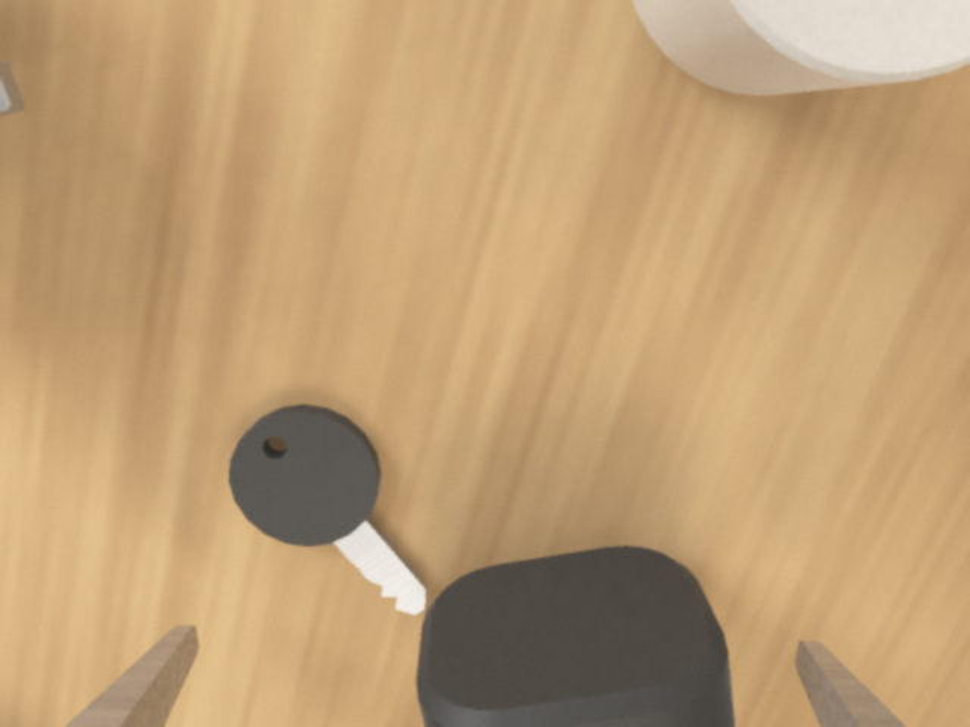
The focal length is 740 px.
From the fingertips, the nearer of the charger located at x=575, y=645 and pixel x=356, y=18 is the charger located at x=575, y=645.
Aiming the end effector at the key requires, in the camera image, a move up.
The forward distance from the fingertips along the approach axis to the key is 0.010 m.
